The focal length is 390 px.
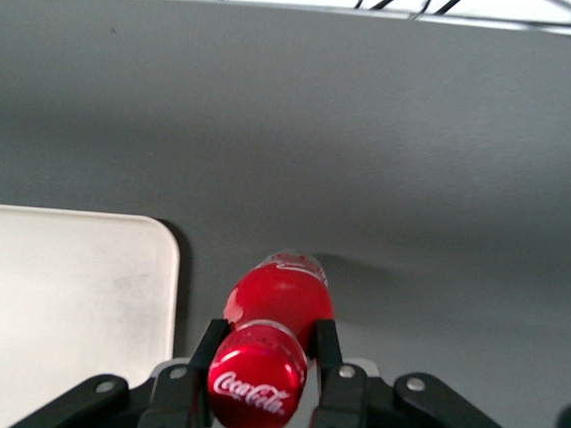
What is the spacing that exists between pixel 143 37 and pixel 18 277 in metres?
0.233

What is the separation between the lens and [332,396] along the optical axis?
0.316 ft

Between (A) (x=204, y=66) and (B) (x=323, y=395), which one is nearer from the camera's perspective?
(B) (x=323, y=395)

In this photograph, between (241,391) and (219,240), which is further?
(219,240)

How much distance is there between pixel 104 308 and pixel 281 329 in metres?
0.265

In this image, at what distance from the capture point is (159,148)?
333mm

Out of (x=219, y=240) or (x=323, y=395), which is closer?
(x=323, y=395)

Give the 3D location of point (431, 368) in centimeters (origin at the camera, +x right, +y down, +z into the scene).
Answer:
(12.3, 13.0, 32.6)

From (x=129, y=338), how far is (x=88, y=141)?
0.566 ft

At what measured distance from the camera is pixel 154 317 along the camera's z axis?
0.332 metres

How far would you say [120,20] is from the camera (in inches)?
13.13

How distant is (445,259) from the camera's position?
0.325m

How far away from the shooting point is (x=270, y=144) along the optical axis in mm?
330

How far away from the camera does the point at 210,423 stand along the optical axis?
0.394 ft

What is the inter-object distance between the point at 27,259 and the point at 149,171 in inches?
5.10

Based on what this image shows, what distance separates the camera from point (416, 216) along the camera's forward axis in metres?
0.326

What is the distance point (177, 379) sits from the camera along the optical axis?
10.6 centimetres

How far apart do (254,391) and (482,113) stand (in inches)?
12.14

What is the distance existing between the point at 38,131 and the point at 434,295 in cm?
36.7

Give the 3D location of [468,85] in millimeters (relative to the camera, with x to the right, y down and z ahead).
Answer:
(155, -109, 324)

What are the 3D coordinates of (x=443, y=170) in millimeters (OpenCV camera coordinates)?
(133, -37, 325)
